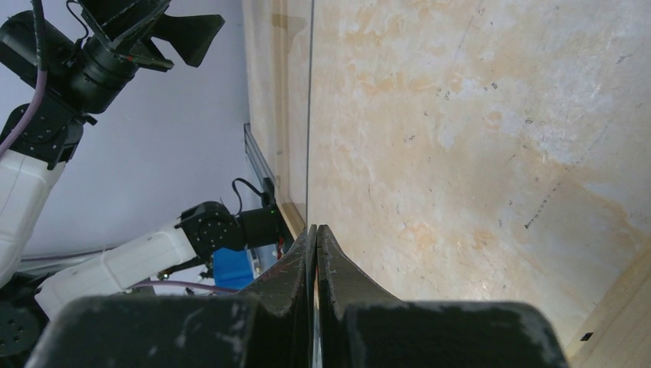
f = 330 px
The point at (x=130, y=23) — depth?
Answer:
roughly 13.4in
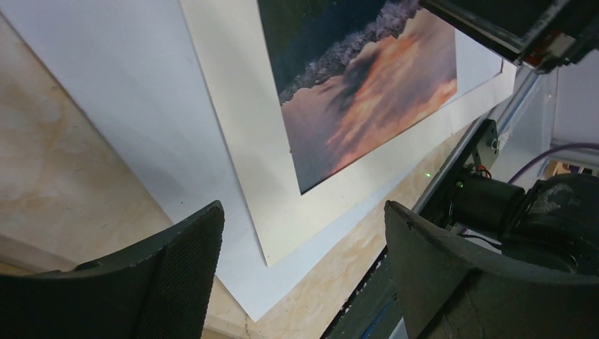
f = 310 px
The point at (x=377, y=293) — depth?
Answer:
roughly 12.6in
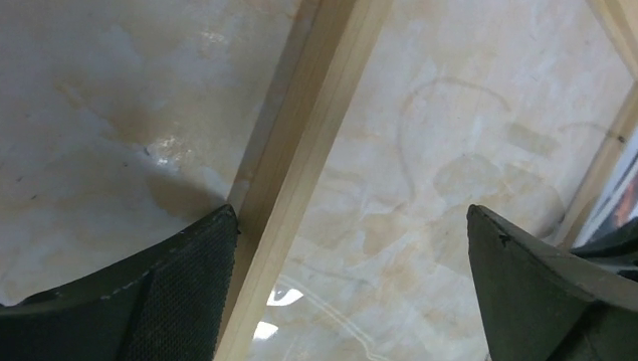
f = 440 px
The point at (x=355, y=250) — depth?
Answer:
roughly 8.5in
